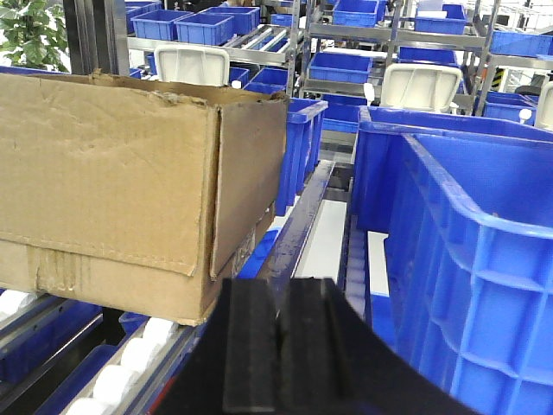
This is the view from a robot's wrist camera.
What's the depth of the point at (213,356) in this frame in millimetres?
84 millimetres
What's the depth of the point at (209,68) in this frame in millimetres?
2023 millimetres
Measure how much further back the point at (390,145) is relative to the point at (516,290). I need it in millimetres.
412 millimetres
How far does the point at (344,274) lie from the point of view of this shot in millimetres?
535 millimetres
